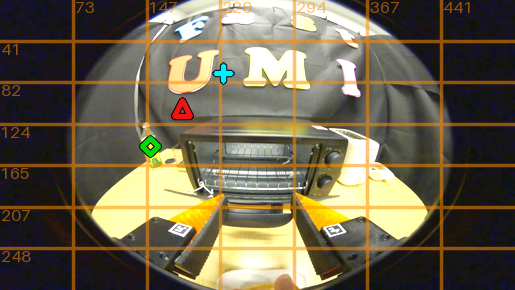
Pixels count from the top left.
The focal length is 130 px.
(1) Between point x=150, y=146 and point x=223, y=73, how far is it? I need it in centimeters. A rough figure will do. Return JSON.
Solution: {"answer_cm": 52}
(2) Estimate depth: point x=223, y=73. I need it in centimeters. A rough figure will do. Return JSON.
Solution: {"answer_cm": 54}
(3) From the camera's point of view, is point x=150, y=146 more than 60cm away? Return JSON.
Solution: {"answer": false}
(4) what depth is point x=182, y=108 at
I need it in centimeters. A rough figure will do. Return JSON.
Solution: {"answer_cm": 56}
